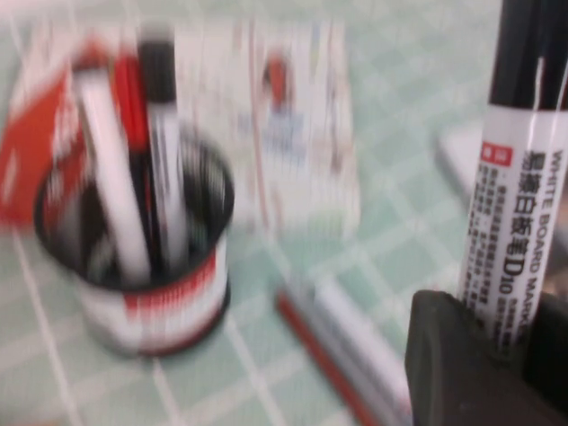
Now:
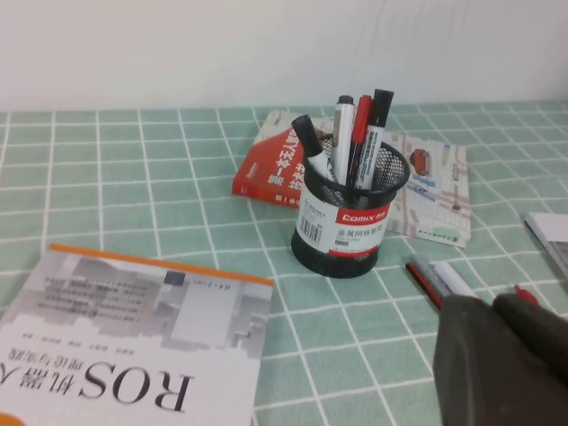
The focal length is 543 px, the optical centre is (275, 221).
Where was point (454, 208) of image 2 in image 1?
[333, 167]
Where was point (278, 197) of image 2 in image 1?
hidden
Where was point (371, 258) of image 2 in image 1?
[211, 317]
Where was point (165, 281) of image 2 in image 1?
out of view
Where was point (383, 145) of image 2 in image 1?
[184, 137]
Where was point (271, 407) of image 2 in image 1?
out of view
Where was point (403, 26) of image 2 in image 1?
out of view
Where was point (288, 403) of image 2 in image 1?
out of view
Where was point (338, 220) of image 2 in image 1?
[127, 308]
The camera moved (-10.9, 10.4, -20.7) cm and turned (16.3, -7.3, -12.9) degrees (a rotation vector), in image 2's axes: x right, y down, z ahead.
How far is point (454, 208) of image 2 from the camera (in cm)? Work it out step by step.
Same point in image 1: (333, 167)
Lens distortion: small
With the camera's turn undone = (333, 167) rotated by (-16.3, 7.3, 12.9) degrees = (399, 345)
Parallax in y = 345 - 208 = 137 px
Pixels from centre = 345 - 221 = 124 px
Depth = (focal length * move down - pixels from centre * move ahead) / parallax = (543 * 10.4 - 124 * (-20.7)) / 137 = (5647.2 - (-2566.8)) / 137 = 8214 / 137 = 60.0 cm
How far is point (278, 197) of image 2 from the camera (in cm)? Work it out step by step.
Same point in image 1: hidden, so can't triangulate
Estimated depth: about 57.3 cm
